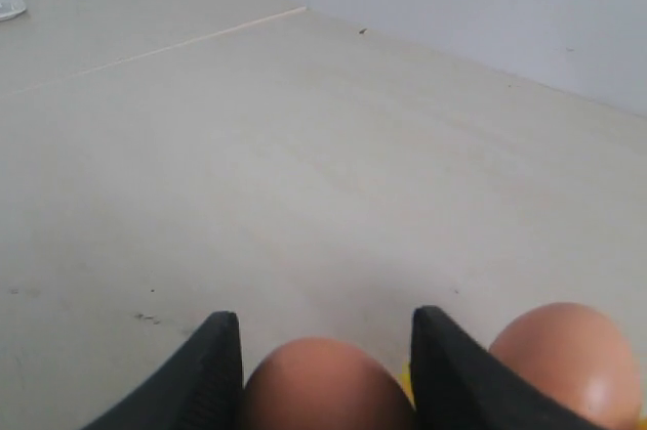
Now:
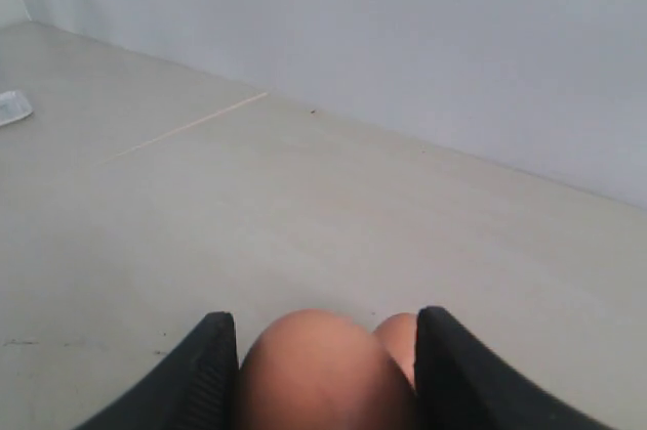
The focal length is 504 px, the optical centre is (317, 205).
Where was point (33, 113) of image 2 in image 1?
[26, 11]
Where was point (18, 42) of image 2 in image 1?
out of view
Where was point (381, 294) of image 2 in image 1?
[467, 264]
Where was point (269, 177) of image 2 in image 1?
[305, 101]
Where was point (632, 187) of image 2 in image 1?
out of view
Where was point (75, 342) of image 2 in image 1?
[29, 288]
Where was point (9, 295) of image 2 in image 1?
out of view
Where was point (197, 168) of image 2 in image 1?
[214, 84]
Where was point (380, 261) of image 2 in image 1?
[462, 219]
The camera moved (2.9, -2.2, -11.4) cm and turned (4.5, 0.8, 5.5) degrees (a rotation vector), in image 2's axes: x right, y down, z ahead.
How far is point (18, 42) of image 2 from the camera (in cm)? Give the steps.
Match in image 1: out of view, so can't triangulate
Depth ≈ 135.6 cm
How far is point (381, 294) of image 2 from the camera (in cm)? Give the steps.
Match in image 1: (467, 264)
Lens distortion: small
Without the rotation = (467, 264) rotated by (-4.5, -0.8, -5.5) degrees = (468, 290)
Disparity in x = 468 - 381 = 87 px
Pixels from centre = 468 - 317 = 151 px
Depth = (focal length * move right - pixels from centre * move ahead) / disparity = (504 * 2.9 - 151 * (-11.4)) / 87 = (1461.6 - (-1721.4)) / 87 = 3183 / 87 = 36.6 cm
